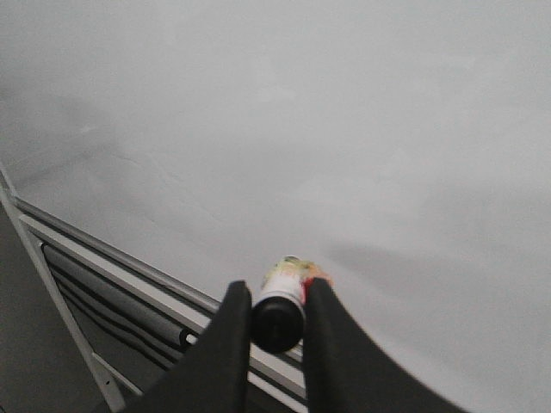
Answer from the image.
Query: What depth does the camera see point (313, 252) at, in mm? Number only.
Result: 304
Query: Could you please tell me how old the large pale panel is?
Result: I'm sorry, but I can't tell its age from a photo.
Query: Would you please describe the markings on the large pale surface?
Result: It has faint, cloudy grey smudges on an otherwise plain, smooth surface.
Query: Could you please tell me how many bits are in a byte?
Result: Eight bits.
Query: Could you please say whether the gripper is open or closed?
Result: Closed around an object.
